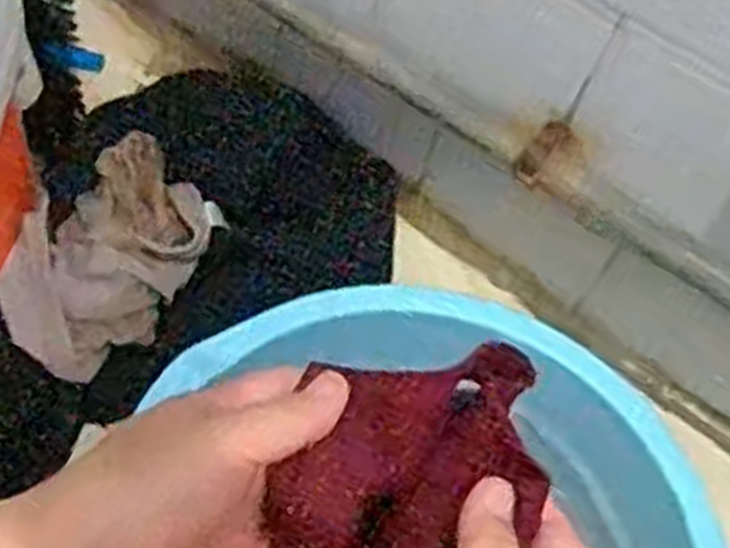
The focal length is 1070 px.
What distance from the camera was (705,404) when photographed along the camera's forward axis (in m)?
0.850

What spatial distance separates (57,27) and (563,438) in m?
0.547

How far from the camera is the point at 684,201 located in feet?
2.265

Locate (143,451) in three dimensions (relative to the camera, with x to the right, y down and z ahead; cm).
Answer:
(-7.2, 5.7, 33.8)

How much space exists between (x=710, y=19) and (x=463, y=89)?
0.176 m

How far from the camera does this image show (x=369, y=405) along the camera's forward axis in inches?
15.74

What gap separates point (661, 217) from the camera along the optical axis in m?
0.702

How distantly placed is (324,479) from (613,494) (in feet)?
1.208

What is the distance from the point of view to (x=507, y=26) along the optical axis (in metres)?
0.692

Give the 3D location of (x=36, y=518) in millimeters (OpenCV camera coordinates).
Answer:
(-101, 75, 318)

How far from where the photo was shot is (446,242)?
0.876m

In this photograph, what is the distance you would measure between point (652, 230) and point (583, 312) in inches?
7.51

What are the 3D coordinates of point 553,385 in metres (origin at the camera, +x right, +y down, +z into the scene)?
(0.120, 0.074, 0.759)

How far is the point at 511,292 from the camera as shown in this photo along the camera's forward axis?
884 millimetres

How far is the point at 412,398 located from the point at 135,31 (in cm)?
62.7

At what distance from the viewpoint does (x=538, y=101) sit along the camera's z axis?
0.704 meters

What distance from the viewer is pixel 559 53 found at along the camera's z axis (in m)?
0.680

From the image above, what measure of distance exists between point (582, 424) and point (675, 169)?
177 mm
